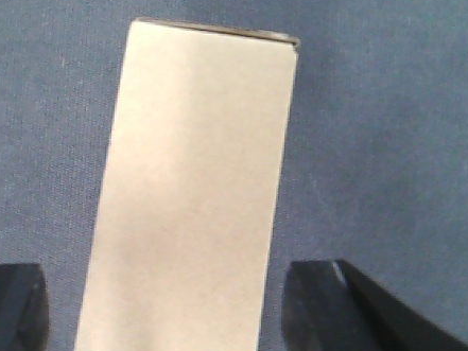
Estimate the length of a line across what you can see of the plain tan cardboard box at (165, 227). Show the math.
Real span: about 5.4 cm
Endpoints: (96, 218), (269, 242)
Apparent span = sqrt((269 - 96)^2 + (242 - 218)^2) = 175 px
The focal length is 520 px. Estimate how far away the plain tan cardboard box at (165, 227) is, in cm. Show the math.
Depth = focal length * real span / apparent span = 520 * 5.4 / 175 = 16.0 cm
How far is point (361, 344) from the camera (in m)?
0.083
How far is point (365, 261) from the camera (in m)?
0.305
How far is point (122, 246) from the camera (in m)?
0.162
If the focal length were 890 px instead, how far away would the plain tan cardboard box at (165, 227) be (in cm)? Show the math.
Depth = focal length * real span / apparent span = 890 * 5.4 / 175 = 27.5 cm
